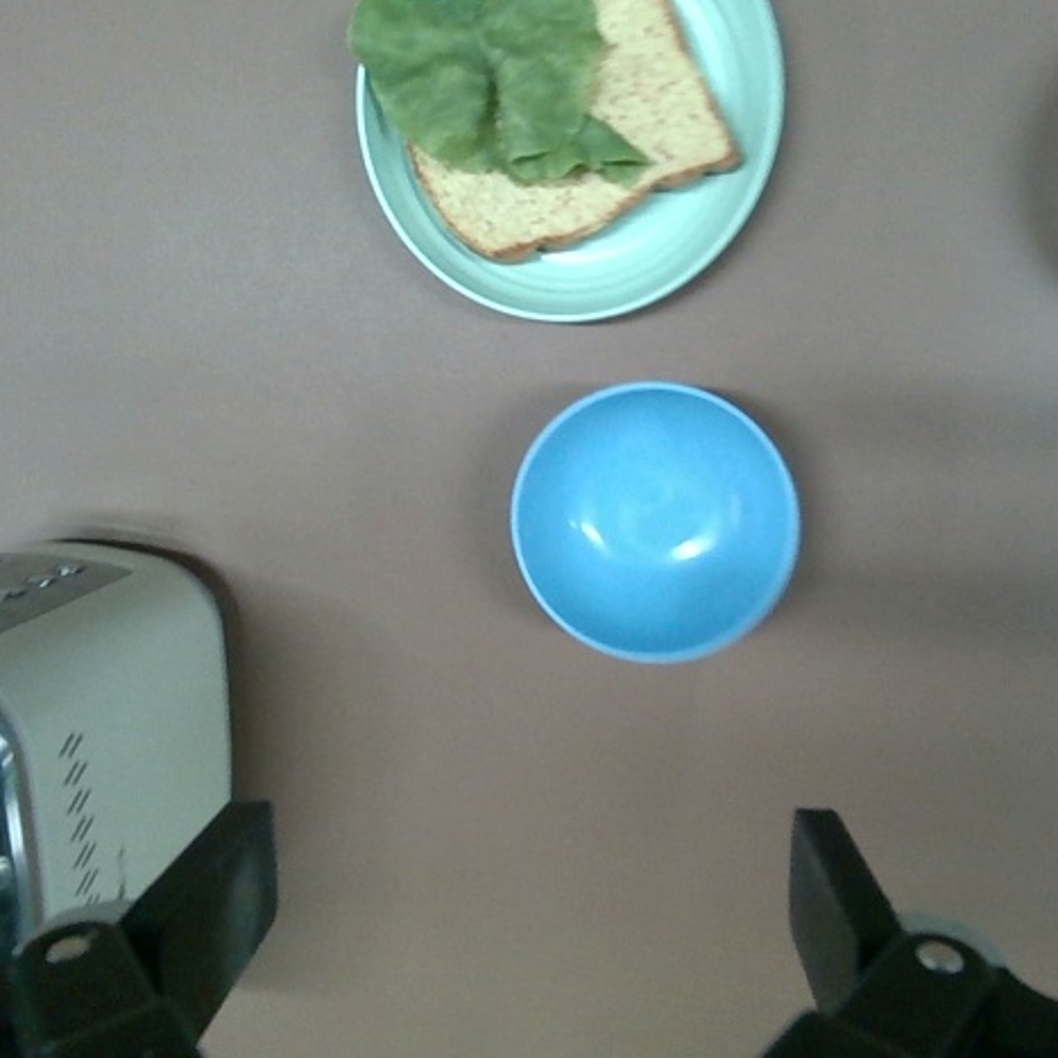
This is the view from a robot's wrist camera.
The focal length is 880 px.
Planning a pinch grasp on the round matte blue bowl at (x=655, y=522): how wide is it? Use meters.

Approximately 0.138 meters.

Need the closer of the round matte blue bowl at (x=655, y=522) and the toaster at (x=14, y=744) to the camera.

The toaster.

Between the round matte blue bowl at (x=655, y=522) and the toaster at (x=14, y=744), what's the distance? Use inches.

Approximately 11.7 inches.

